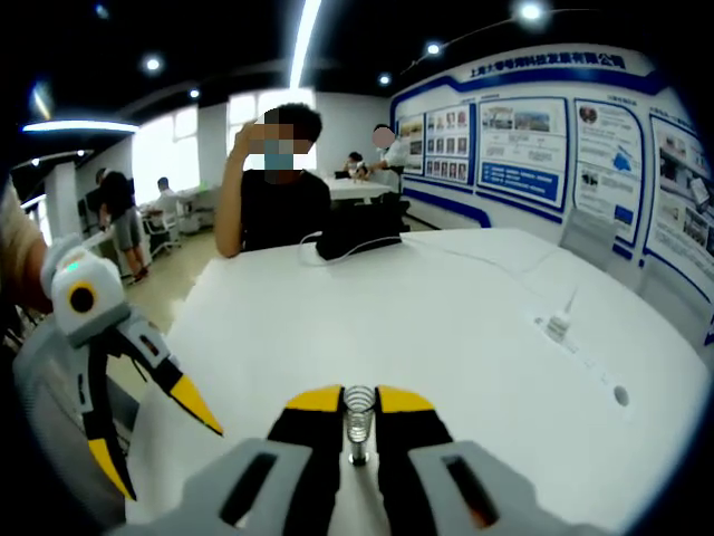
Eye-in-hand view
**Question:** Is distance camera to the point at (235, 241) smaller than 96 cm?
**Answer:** yes

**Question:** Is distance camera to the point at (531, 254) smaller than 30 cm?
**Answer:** no

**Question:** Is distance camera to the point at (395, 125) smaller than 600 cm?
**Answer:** yes

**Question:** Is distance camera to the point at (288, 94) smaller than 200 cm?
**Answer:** no

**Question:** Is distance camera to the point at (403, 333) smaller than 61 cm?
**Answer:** yes

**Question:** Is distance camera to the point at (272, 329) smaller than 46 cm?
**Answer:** yes

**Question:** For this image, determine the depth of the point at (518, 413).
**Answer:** 17.3 cm

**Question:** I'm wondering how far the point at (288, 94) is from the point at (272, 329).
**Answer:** 474.7 cm

